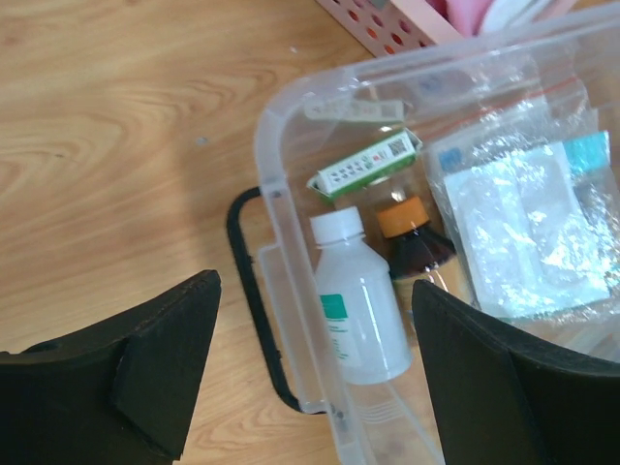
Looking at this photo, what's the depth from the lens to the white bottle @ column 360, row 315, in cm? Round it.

21

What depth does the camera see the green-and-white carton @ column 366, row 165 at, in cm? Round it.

22

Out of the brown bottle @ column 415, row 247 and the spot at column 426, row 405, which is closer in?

brown bottle @ column 415, row 247

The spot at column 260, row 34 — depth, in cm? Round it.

24

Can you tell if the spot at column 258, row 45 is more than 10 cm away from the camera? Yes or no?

Yes.

